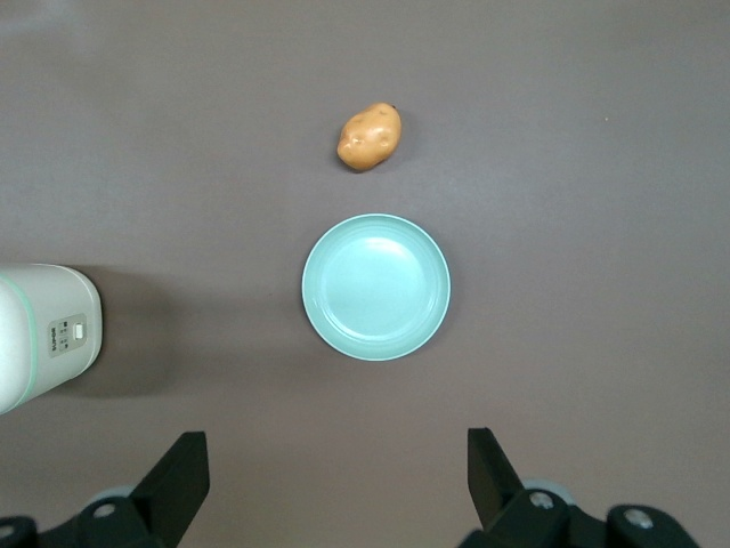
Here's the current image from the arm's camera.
alignment offset from the gripper's centerline to the potato at (371, 134) - right: 0.9 cm, up: 17.5 cm
the pale green plate at (376, 284) lateral position vs fingertips - right: 1.7 cm
the potato at (371, 134) forward distance from tips along the tool axis - 41.1 cm
the pale green plate at (376, 284) forward offset from the gripper tips along the tool axis - 44.9 cm
